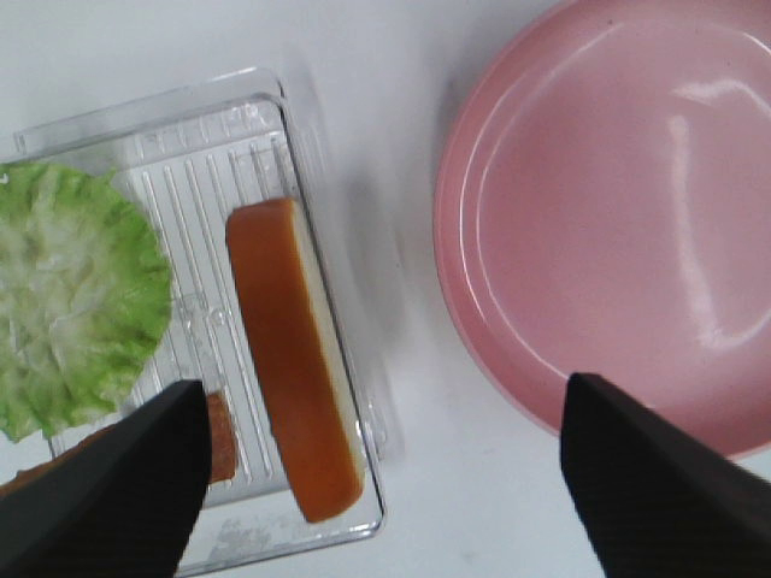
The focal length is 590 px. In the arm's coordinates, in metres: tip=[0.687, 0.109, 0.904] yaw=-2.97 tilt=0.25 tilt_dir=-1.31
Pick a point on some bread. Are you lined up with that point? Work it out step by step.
Bread: pixel (295, 363)
Spot straight below the gripper: (384, 286)
Error right in the picture: about -0.023 m
Error up in the picture: about 0.000 m
Picture right, in the arm's axes = (cos(yaw), sin(yaw)) = (cos(-2.97), sin(-2.97)) = (-0.985, -0.171)
Picture up, in the arm's axes = (-sin(yaw), cos(yaw)) = (0.171, -0.985)
Move = error right * picture right + error up * picture up = -0.023 * (-0.985, -0.171) + 0.000 * (0.171, -0.985) = (0.023, 0.004) m
Goal = tip + move = (0.687, 0.109) + (0.023, 0.004) = (0.710, 0.113) m
Distance to move = sqrt(0.023^2 + 0.004^2) = 0.023 m
Lined up (within 0.02 m)? 0.023 >= 0.02, so no
